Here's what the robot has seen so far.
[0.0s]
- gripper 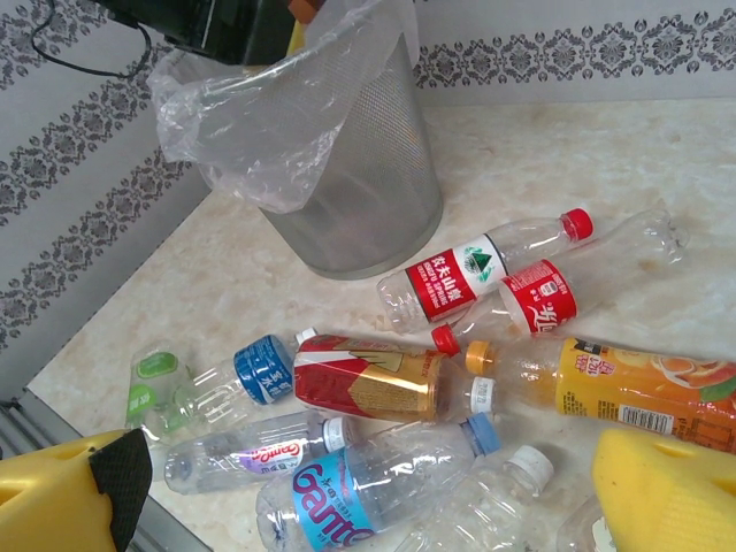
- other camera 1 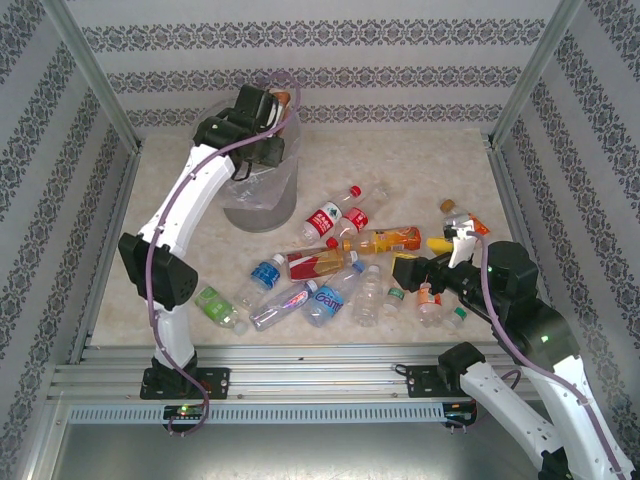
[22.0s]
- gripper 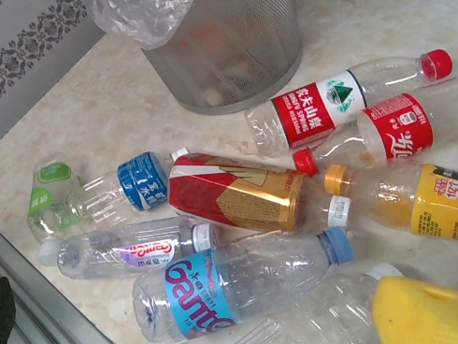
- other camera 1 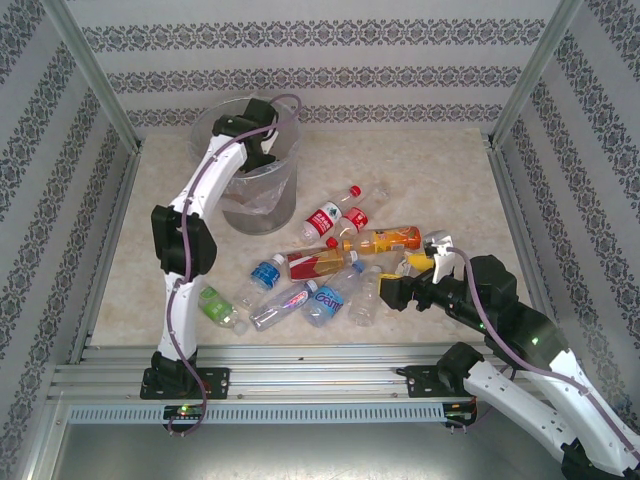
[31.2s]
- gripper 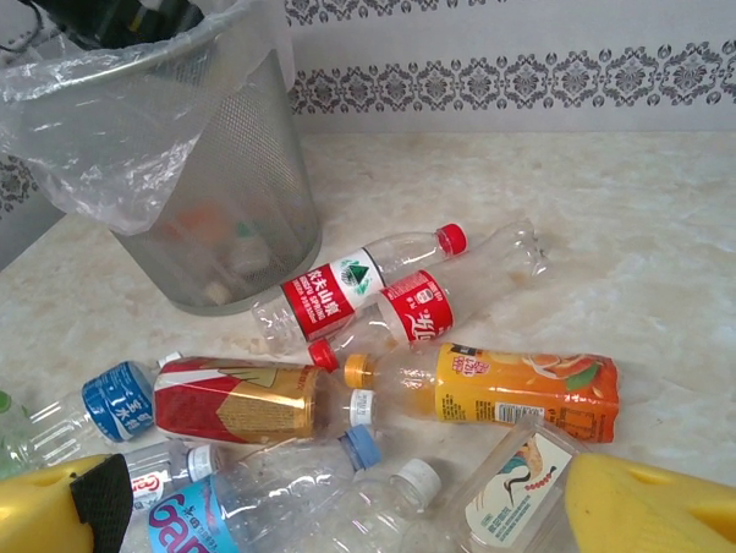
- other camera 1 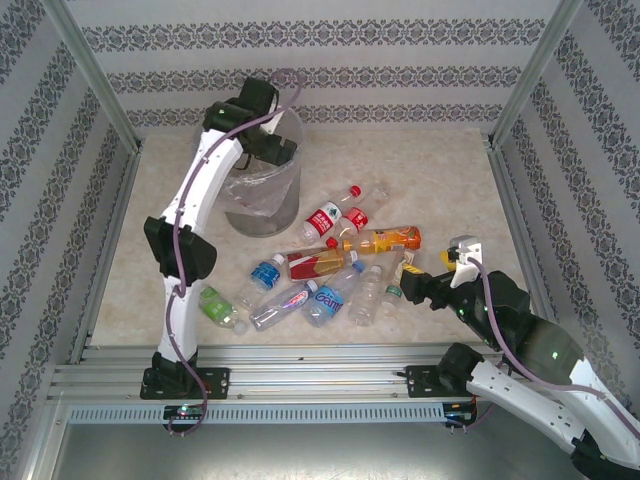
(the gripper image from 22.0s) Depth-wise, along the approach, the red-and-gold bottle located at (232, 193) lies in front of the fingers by 9.5 inches.
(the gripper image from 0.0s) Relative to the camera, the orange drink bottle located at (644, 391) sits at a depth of 12.5 inches.
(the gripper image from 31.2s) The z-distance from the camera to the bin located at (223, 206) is 17.7 inches.
